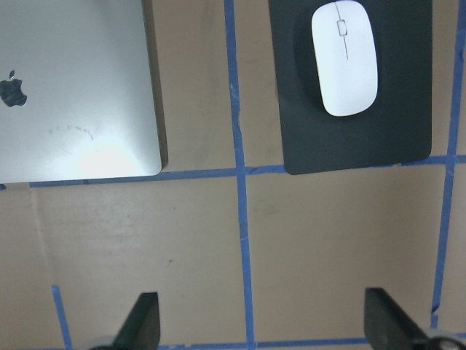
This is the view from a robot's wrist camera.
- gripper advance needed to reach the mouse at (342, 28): 0.190 metres
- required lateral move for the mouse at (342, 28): Right
